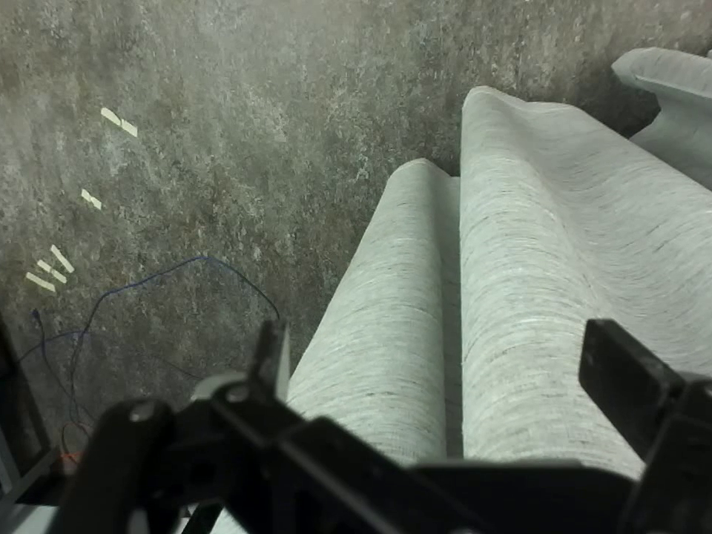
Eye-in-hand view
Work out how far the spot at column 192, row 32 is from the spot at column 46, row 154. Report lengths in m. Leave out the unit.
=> 0.69
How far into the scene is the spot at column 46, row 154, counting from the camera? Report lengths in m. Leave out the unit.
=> 1.77
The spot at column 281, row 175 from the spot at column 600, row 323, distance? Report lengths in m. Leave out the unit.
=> 1.53
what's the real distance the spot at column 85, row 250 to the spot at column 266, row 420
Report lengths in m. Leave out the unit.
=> 2.01
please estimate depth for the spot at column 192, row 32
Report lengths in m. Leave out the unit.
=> 1.53
